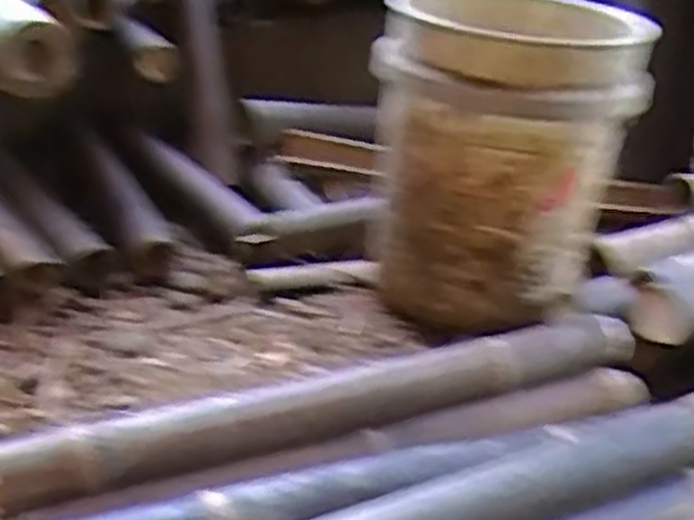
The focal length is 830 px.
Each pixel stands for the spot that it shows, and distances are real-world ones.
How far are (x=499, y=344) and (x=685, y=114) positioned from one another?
729 mm

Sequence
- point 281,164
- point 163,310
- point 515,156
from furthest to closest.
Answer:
1. point 281,164
2. point 163,310
3. point 515,156

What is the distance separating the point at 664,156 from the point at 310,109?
59.9 centimetres

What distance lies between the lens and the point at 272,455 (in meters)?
0.78

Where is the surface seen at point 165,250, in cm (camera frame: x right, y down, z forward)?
(-24.9, -1.2, 111.9)

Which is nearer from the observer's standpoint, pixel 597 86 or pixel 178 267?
pixel 597 86

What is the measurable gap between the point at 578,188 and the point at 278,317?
1.339ft

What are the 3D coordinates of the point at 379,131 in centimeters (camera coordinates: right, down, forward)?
(4.2, -16.8, 108.7)

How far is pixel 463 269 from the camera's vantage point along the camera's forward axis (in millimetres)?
1007

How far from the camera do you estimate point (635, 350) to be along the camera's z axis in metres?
0.96

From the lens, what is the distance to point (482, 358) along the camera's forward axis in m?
0.87

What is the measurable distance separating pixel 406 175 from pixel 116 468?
537 mm

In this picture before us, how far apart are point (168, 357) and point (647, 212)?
733 millimetres

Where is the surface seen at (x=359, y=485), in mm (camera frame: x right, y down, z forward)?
(11, 203, 736)

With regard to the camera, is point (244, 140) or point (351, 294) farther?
point (244, 140)

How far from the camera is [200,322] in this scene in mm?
1051

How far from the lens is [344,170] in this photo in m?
1.32

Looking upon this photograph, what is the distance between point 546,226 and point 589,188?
0.07 meters

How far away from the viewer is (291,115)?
1.33 meters

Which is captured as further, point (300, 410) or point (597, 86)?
point (597, 86)

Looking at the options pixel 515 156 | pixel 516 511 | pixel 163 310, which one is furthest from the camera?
pixel 163 310

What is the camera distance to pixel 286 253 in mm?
1144

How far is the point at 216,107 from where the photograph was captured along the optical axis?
1542mm
